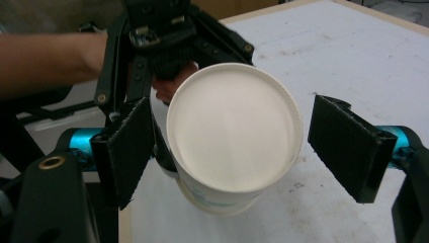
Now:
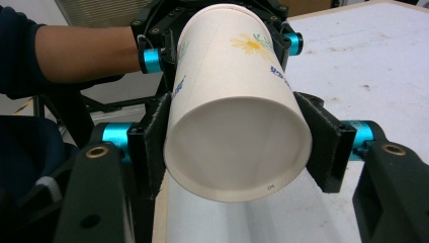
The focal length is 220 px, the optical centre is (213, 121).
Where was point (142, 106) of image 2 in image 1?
[97, 109]
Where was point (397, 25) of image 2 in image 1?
[337, 25]
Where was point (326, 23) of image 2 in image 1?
[275, 23]
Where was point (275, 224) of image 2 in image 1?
out of view
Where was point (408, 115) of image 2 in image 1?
hidden
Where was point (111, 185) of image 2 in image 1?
on the gripper
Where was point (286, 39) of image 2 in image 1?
moved
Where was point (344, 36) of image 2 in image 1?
[293, 38]
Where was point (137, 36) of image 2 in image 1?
moved
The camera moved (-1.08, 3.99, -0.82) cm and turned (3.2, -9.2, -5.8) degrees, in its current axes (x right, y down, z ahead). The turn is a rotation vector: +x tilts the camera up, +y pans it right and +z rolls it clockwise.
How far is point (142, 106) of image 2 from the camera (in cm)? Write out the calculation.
In image 1: (97, 109)
Lens distortion: small
Corrected for the turn = (97, 109) rotated by (-3.2, 9.2, 5.8) degrees = (140, 113)
Disparity in y = 113 - 106 = 7 px, too small to triangulate
Depth by eye ≈ 142.3 cm
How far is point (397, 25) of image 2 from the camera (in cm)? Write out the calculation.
In image 1: (337, 25)
Lens distortion: small
Corrected for the turn = (337, 25) rotated by (-3.2, 9.2, 5.8) degrees = (395, 45)
Disparity in y = 45 - 25 = 20 px
Pixels from centre = 45 - 121 = -76 px
Depth = (focal length · move down - pixels from centre · move ahead) / disparity = (220 · 3.99 - (-76) · (-0.82)) / 20 = (877.8 - 62.32) / 20 = 815.48 / 20 = 40.8 cm
